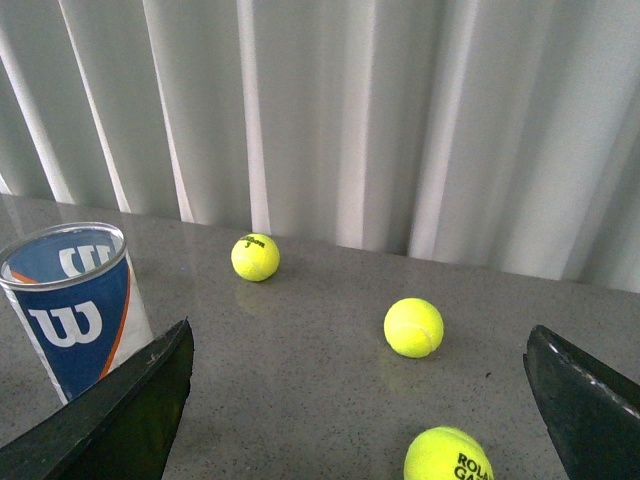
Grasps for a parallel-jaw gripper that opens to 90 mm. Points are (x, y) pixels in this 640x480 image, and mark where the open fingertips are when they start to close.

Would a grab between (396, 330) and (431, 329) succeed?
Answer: No

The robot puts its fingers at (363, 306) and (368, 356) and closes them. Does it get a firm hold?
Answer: No

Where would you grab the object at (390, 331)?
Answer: [[380, 331], [446, 328]]

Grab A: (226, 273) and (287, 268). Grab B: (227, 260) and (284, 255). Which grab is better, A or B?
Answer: B

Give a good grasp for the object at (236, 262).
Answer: [[225, 260], [285, 256]]

